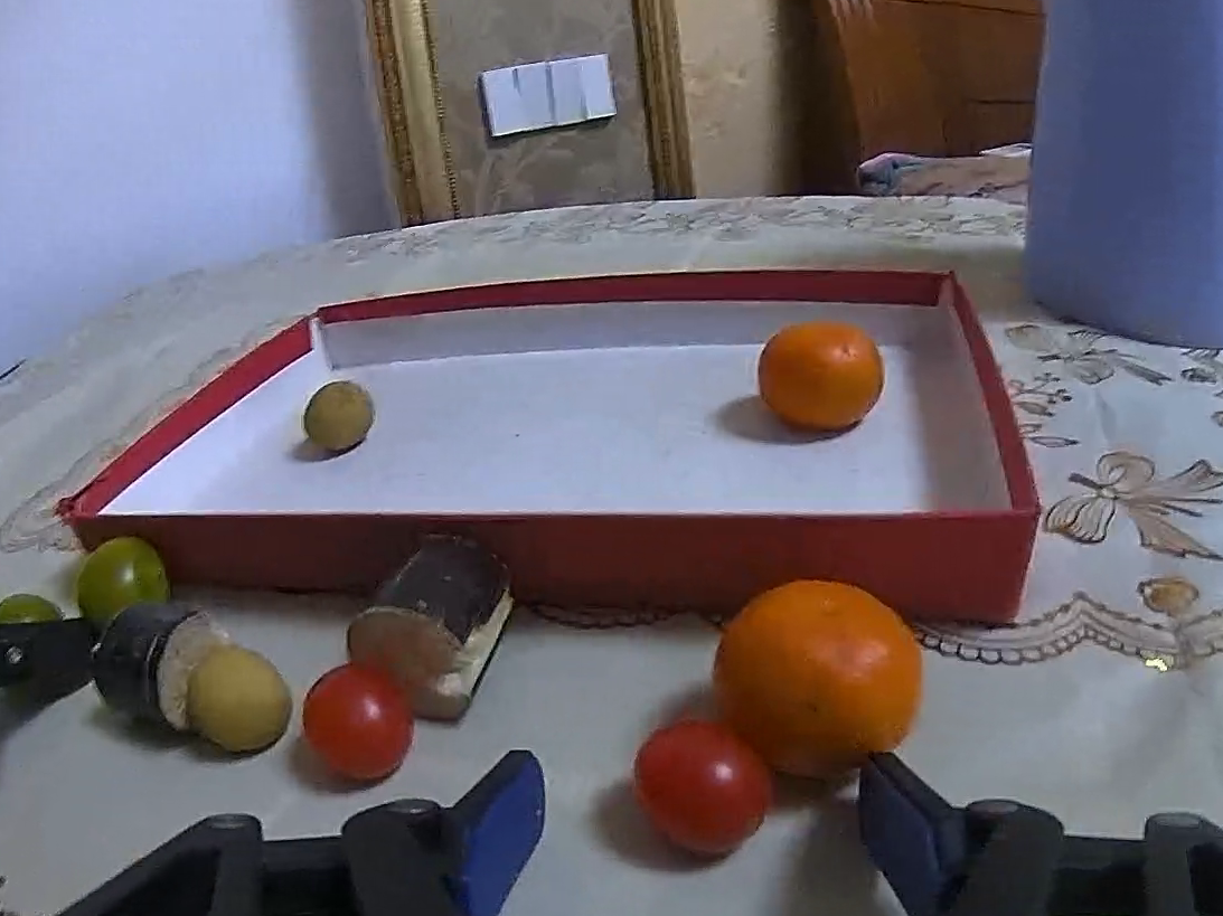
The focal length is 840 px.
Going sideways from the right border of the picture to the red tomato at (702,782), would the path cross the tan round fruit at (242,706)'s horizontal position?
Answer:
no
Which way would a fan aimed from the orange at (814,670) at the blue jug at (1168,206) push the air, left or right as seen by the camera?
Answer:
right
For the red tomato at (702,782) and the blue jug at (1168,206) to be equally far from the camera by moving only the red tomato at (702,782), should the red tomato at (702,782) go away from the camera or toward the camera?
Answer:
away from the camera
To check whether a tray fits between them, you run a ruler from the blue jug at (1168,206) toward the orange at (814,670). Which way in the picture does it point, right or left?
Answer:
left
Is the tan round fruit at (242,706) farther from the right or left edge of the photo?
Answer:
right
